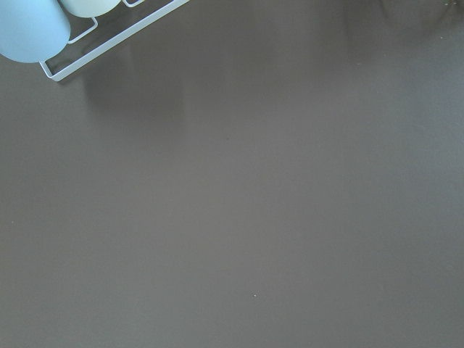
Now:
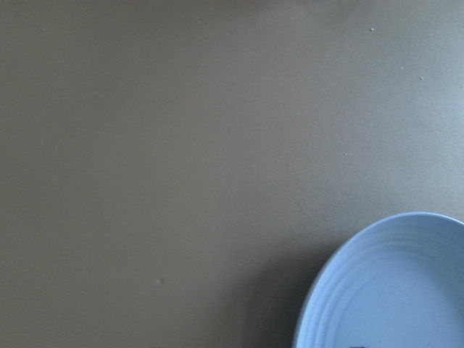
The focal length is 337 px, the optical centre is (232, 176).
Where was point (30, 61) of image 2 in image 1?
[377, 116]
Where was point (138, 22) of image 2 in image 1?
[433, 73]
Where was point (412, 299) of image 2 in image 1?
out of view
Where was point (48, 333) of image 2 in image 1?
[421, 266]
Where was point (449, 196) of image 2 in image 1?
out of view
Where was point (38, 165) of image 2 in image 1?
[396, 177]
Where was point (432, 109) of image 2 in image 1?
out of view
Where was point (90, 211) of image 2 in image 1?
[429, 199]
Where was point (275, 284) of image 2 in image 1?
out of view
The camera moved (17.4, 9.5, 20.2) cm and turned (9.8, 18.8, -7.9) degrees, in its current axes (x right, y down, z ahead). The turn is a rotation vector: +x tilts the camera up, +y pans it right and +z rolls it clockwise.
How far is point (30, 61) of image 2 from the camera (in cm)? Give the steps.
Same point in image 1: (377, 116)
Lens distortion: small
With the camera's turn undone = (377, 116) rotated by (-9.8, -18.8, 7.9) degrees = (260, 188)
Disparity in x = 260 − 30 = 230 px
Pixels from centre = 260 − 232 = 28 px
Depth = (focal length × move right − pixels from centre × move ahead) / disparity = (337 × 17.4 − 28 × 20.2) / 230 = (5863.8 − 565.6) / 230 = 5298.2 / 230 = 23.0 cm
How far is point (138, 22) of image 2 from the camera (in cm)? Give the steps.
Same point in image 1: (433, 73)
Lens distortion: small
With the camera's turn undone = (433, 73) rotated by (-9.8, -18.8, 7.9) degrees = (307, 160)
Disparity in x = 307 − 138 = 169 px
Pixels from centre = 307 − 232 = 75 px
Depth = (focal length × move right − pixels from centre × move ahead) / disparity = (337 × 17.4 − 75 × 20.2) / 169 = (5863.8 − 1515) / 169 = 4348.8 / 169 = 25.7 cm
